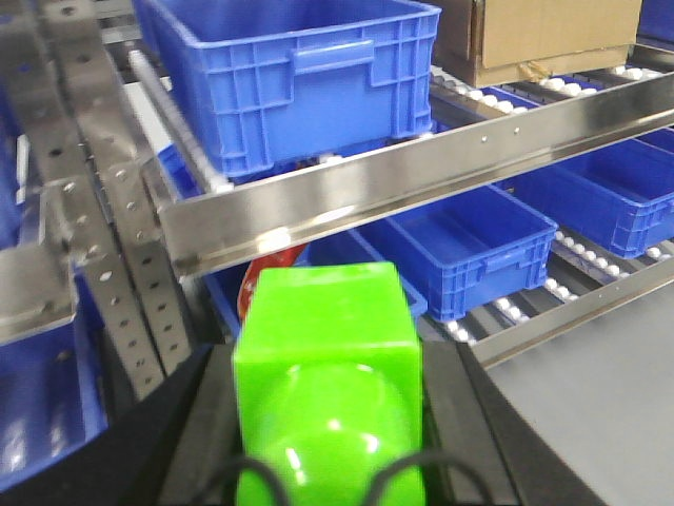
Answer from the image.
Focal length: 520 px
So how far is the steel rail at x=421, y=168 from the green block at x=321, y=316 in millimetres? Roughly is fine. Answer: 614 mm.
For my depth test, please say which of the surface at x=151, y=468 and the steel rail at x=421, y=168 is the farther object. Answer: The steel rail at x=421, y=168.
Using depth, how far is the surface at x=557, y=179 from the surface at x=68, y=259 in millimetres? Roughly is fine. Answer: 1266 mm.
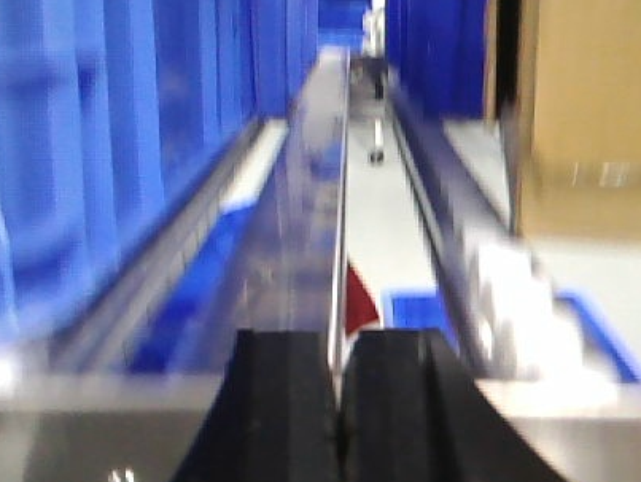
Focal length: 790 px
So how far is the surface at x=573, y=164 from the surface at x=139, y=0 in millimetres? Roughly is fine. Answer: 195 mm.
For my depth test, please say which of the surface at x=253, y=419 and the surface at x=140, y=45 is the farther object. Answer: The surface at x=140, y=45.
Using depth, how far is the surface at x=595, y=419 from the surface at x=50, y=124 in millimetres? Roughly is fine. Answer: 188 mm.
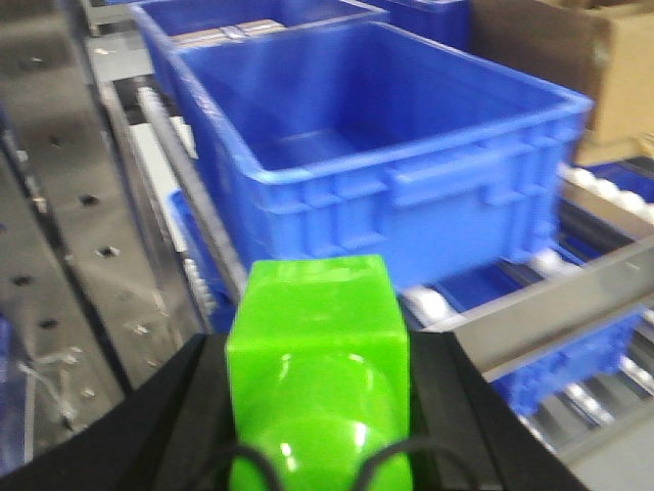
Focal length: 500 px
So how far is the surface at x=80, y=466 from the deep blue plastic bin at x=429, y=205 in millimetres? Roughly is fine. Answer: 392 mm.
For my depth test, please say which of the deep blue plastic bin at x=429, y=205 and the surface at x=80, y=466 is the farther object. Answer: The deep blue plastic bin at x=429, y=205.
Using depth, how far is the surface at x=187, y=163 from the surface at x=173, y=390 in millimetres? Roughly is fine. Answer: 627 mm.
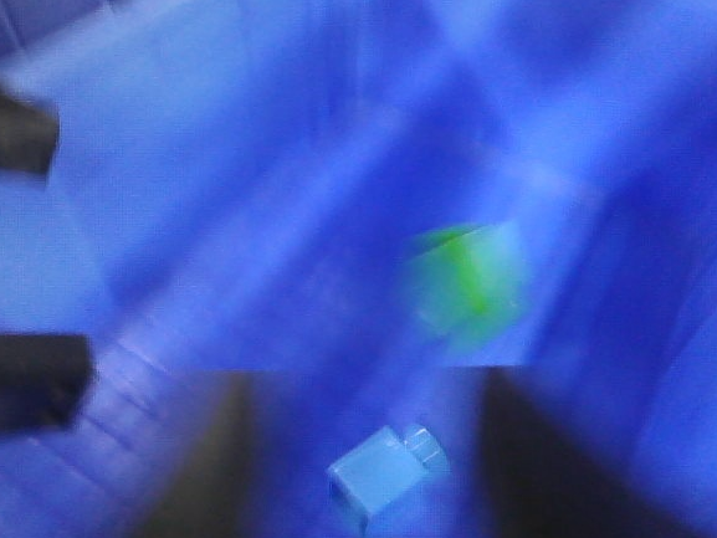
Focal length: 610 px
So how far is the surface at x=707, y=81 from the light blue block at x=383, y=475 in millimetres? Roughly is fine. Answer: 305 mm.
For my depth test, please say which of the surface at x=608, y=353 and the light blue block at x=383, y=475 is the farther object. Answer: The surface at x=608, y=353.
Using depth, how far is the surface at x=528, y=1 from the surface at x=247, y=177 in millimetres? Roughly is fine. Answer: 221 mm.
